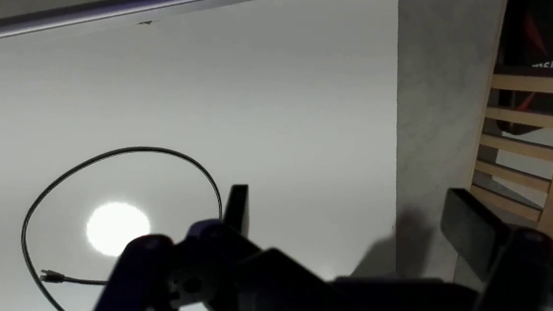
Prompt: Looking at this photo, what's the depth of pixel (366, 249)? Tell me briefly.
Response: The depth of pixel (366, 249) is 0.605 meters.

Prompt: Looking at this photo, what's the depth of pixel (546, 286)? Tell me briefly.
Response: The depth of pixel (546, 286) is 0.085 meters.

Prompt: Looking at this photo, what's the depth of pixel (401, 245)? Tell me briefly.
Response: The depth of pixel (401, 245) is 0.630 meters.

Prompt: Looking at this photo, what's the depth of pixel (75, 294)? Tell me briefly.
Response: The depth of pixel (75, 294) is 0.473 meters.

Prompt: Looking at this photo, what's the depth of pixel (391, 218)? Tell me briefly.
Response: The depth of pixel (391, 218) is 0.592 meters.

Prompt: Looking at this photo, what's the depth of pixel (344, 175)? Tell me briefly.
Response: The depth of pixel (344, 175) is 0.524 meters.

